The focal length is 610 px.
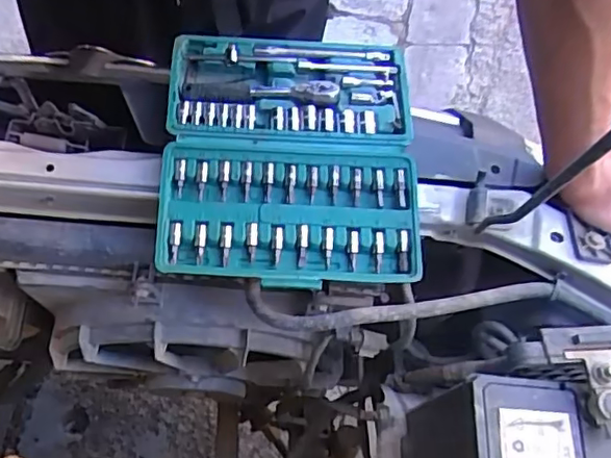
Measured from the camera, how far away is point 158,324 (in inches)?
22.86

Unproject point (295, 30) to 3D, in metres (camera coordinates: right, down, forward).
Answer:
(-0.014, -0.254, 0.779)

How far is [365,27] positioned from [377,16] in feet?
0.192

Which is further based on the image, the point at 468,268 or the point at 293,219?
the point at 468,268

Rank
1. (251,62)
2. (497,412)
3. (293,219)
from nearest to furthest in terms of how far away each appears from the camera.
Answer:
(497,412) → (293,219) → (251,62)

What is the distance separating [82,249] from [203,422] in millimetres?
907

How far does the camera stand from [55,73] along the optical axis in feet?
2.048

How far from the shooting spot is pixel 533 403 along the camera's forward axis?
48.8cm

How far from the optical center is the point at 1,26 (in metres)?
1.770

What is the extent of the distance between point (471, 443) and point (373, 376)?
13.13 inches

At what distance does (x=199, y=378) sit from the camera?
66.0 centimetres

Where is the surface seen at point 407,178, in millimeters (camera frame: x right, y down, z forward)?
(92, -46, 567)

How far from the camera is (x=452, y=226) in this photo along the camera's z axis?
1.915ft

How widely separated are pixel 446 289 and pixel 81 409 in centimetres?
99.8

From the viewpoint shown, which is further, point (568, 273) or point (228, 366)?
point (228, 366)

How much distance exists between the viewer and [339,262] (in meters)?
0.546

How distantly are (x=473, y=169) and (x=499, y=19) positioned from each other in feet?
4.755

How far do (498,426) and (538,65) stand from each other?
0.277m

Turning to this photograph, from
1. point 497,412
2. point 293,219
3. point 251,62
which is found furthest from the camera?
point 251,62

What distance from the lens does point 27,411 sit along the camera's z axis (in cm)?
131.7

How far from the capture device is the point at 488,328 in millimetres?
608

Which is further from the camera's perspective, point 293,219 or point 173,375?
point 173,375

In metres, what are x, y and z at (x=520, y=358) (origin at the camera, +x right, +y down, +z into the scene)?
(0.168, 0.102, 0.500)
